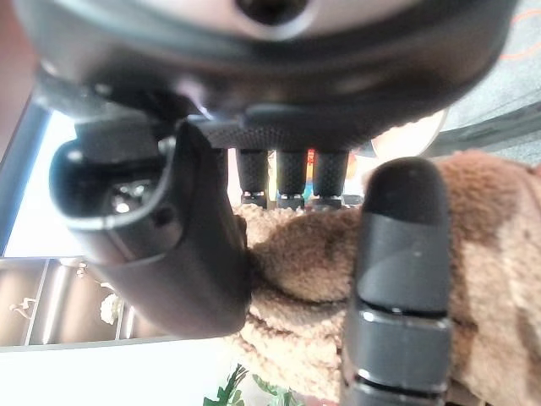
What's the camera's distance to the spot at column 188, row 268? Give it in centimetres.

About 6.4 centimeters.

How far is the spot at column 354, row 296 from where the picture was taken? Give it in centimetres.

About 6.9 centimeters.

Let me know the depth of the spot at column 324, row 359. Give it in centimetres.

About 9.2 centimeters.

Please tell me the depth of the spot at column 335, row 152 as seen from the camera. Give it in centimetres.

About 13.4 centimeters.

Please verify whether the lens is less than 4.9 centimeters from the spot at column 477, row 295.

No.

What is the distance between the camera and the spot at column 501, row 169? Give it in centimetres.

About 7.2 centimeters.

Distance of the spot at column 140, row 24 relative to the spot at column 501, row 169? Give it in centimetres.

About 9.4 centimeters.

Estimate how far from the lens the spot at column 140, row 24 is. Give it in centimetres.

About 3.9 centimeters.

